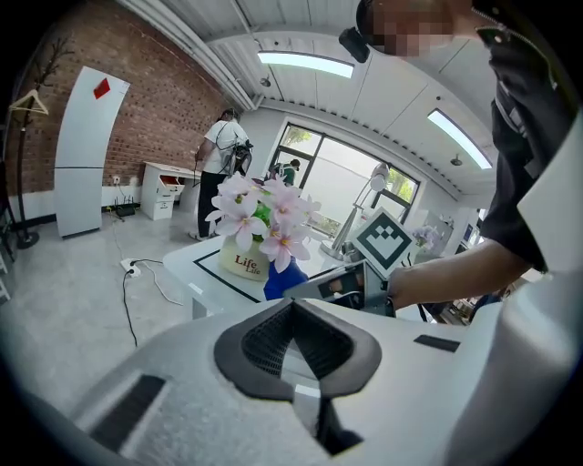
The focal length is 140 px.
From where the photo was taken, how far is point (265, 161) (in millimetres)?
2883

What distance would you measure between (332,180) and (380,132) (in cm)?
147.2

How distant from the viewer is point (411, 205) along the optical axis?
8.854 feet

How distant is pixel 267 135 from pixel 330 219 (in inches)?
96.49

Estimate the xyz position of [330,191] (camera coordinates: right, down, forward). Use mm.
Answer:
(867, -915, 3004)

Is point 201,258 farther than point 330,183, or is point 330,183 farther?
point 330,183

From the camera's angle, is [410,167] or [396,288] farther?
[410,167]

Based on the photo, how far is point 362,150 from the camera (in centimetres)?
266.2

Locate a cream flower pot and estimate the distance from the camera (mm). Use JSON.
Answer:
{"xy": [244, 261], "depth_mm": 242}

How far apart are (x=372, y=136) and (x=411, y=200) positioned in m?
1.800

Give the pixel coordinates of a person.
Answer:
(219, 173)

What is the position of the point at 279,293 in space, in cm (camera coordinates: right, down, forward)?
(-1.9, 8.9, 18.8)

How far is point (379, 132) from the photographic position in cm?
216.8

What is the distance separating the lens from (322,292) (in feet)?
0.533

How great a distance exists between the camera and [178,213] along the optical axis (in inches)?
78.13

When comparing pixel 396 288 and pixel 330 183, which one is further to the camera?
pixel 330 183

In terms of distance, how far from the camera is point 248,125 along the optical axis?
2728mm

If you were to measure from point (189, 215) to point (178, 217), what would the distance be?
0.742 ft

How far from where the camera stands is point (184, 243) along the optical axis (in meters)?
1.415
